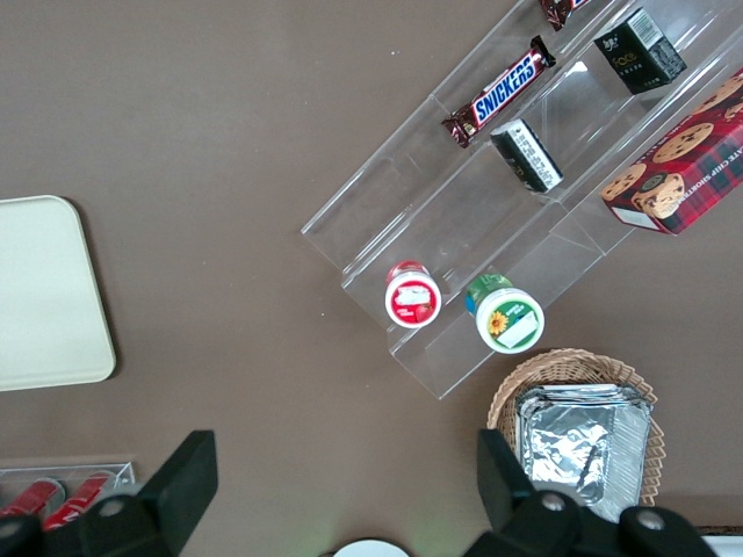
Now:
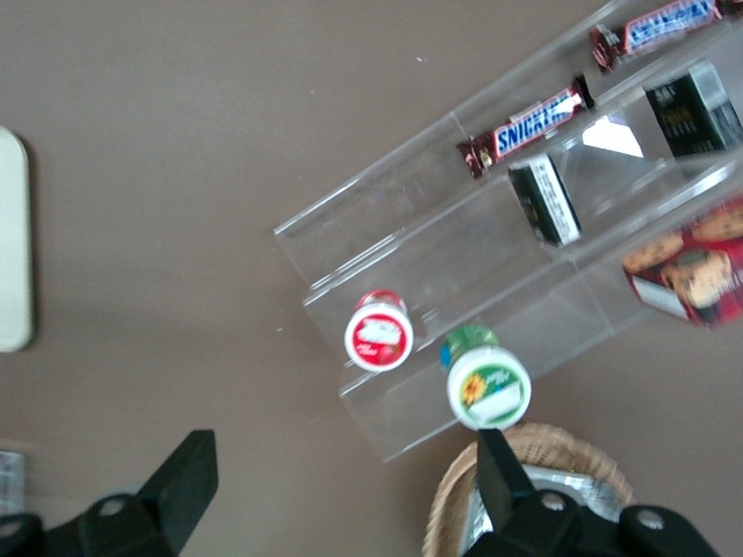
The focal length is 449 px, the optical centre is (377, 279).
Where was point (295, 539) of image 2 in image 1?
[374, 488]
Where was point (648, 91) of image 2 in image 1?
[596, 40]
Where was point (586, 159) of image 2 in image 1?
[556, 110]
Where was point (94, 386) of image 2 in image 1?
[178, 396]
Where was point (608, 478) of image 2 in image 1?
[629, 381]
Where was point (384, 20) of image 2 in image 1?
[355, 26]
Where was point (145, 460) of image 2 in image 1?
[234, 448]
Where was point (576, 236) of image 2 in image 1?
[558, 180]
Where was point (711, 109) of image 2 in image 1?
[650, 48]
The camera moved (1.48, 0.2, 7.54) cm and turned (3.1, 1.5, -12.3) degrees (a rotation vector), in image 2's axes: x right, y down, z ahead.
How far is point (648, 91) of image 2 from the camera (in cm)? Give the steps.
Same point in image 1: (596, 40)
Lens distortion: small
Without the rotation = (596, 40) rotated by (-3.1, -1.5, 12.3) degrees = (618, 121)
Disparity in x = 618 - 648 = -30 px
Pixels from centre = 618 - 377 = 241 px
Depth = (focal length * move right - pixels from centre * move ahead) / disparity = (449 * 1.48 - 241 * 7.54) / (-30) = (664.52 - 1817.14) / (-30) = -1152.62 / (-30) = 38.4 cm
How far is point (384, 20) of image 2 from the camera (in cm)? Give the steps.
Same point in image 1: (355, 26)
Lens distortion: small
Without the rotation = (355, 26) rotated by (-3.1, -1.5, 12.3) degrees = (394, 57)
Disparity in y = 57 - 20 = 37 px
Pixels from centre = 57 - 279 = -222 px
Depth = (focal length * move down - pixels from centre * move ahead) / disparity = (449 * 0.2 - (-222) * 7.54) / 37 = (89.8 - (-1673.88)) / 37 = 1763.68 / 37 = 47.7 cm
